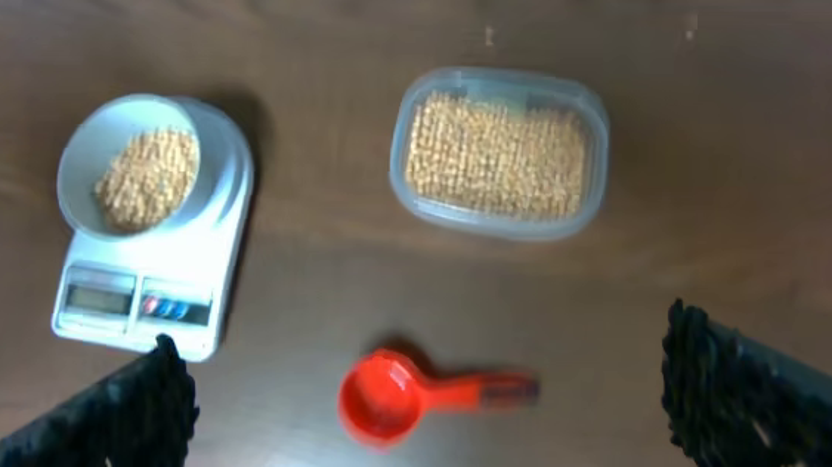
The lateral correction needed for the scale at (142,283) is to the left.
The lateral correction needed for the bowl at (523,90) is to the right.
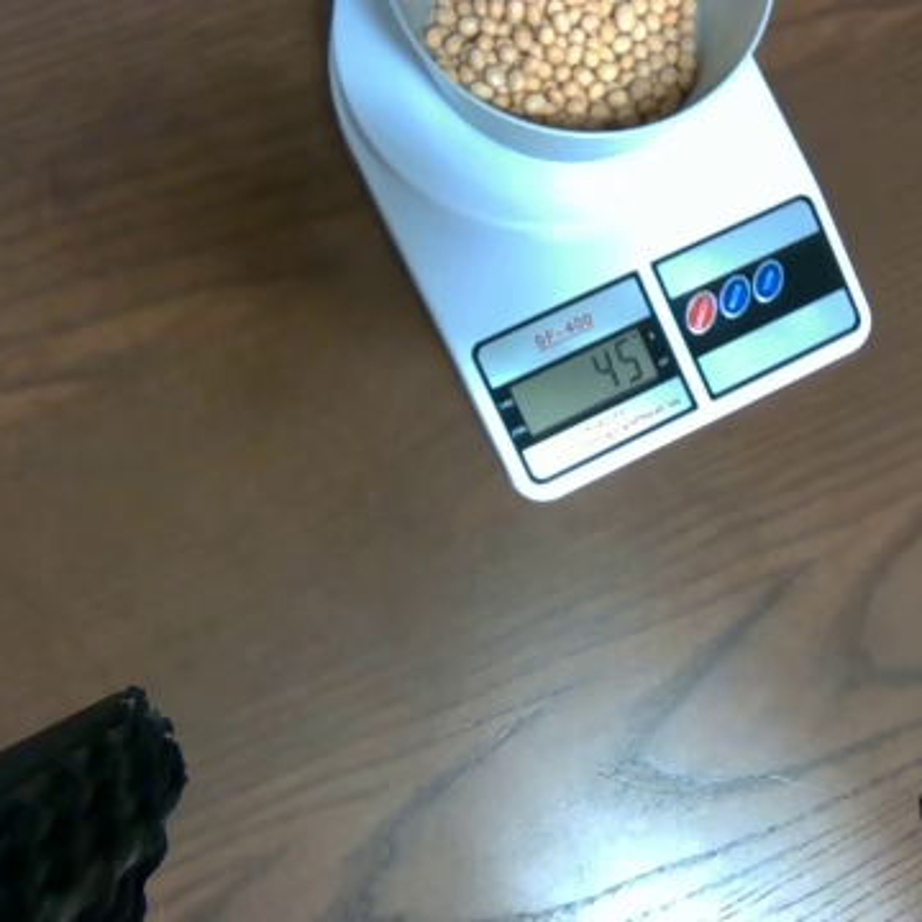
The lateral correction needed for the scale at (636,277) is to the right.
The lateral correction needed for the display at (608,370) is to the right.
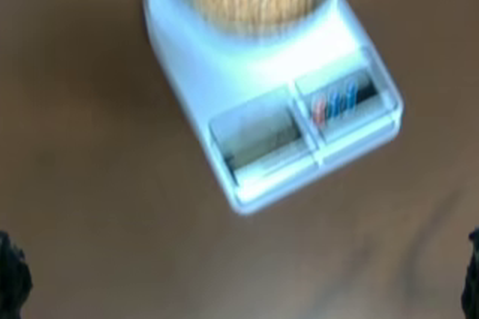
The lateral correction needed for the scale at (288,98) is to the right.
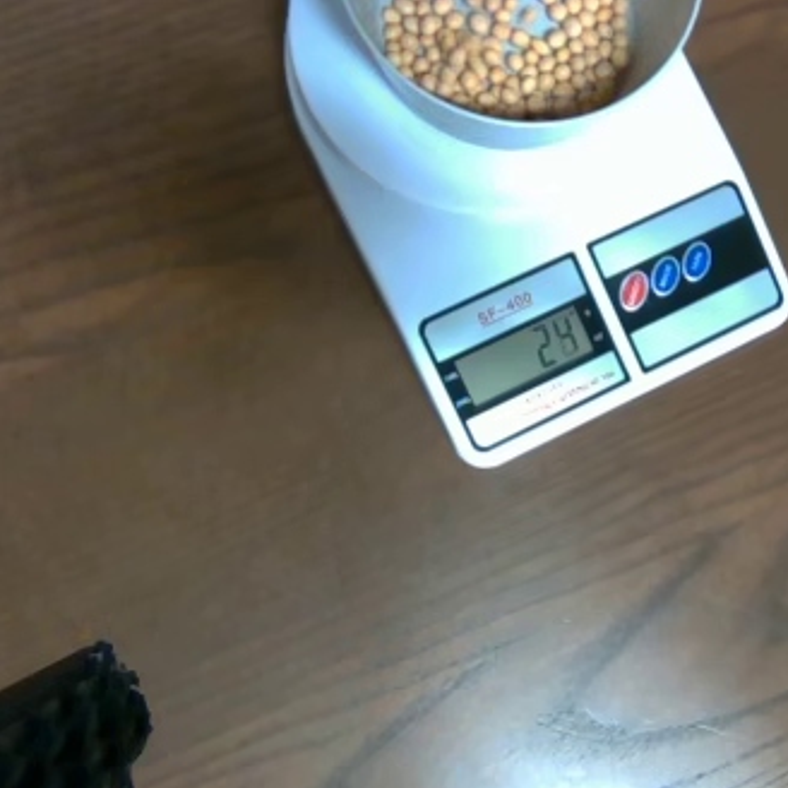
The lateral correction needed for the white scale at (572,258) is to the right.
